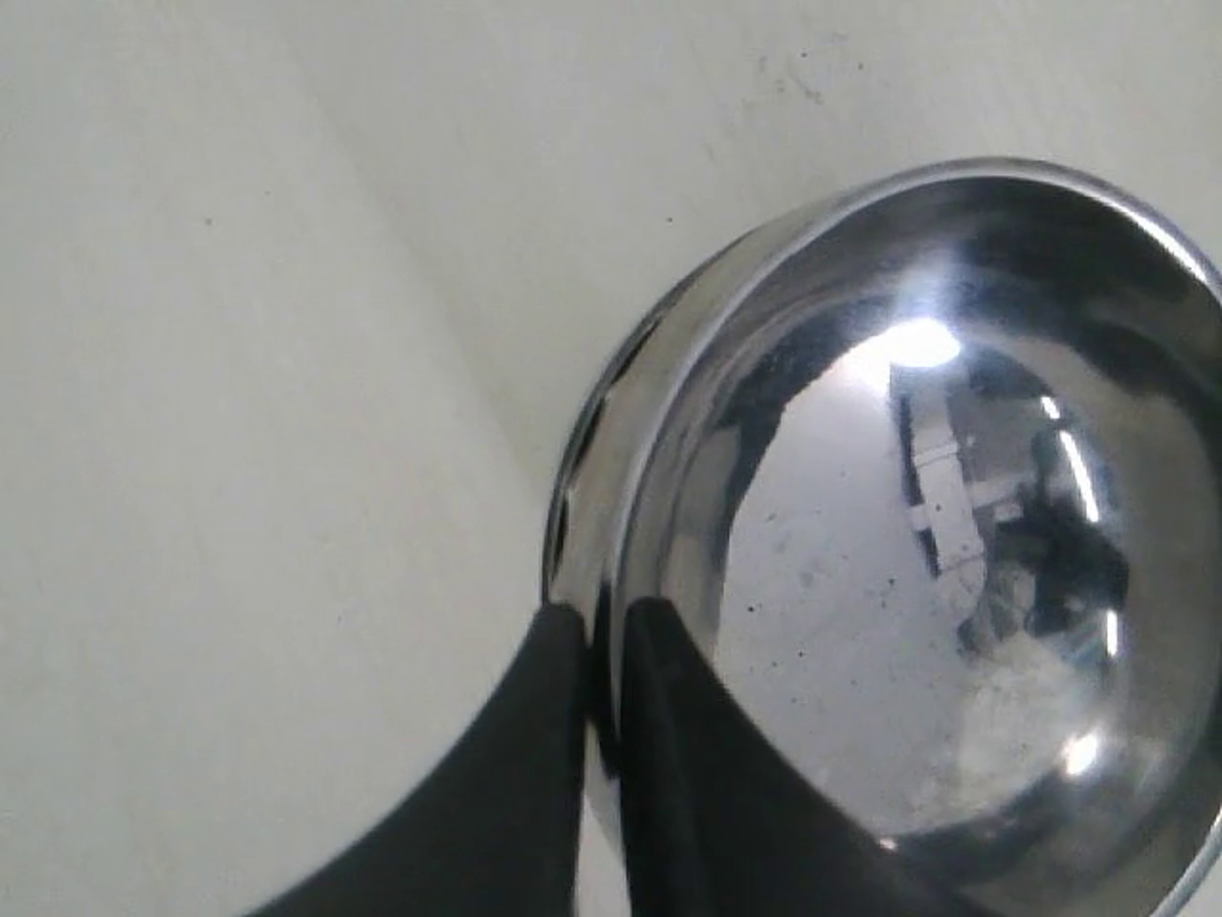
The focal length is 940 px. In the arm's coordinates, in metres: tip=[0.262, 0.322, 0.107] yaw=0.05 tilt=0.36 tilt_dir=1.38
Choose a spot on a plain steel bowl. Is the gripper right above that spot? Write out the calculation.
Plain steel bowl: pixel (905, 447)
Spot straight below the gripper: (560, 551)
Error right in the image ≈ 0.065 m
Error up in the image ≈ 0.027 m
Image right, in the arm's axes = (cos(yaw), sin(yaw)) = (cos(0.05), sin(0.05)) = (0.999, 0.050)
Image up, in the arm's axes = (-sin(yaw), cos(yaw)) = (-0.050, 0.999)
Move = error right × image right + error up × image up = 0.065 × (0.999, 0.050) + 0.027 × (-0.050, 0.999) = (0.064, 0.030) m
Target = tip + move = (0.262, 0.322) + (0.064, 0.030) = (0.326, 0.352) m
Length of the move = √(0.064² + 0.030²) = 0.071 m
Lined up (within 0.02 m)? 0.071 ≥ 0.02, so no
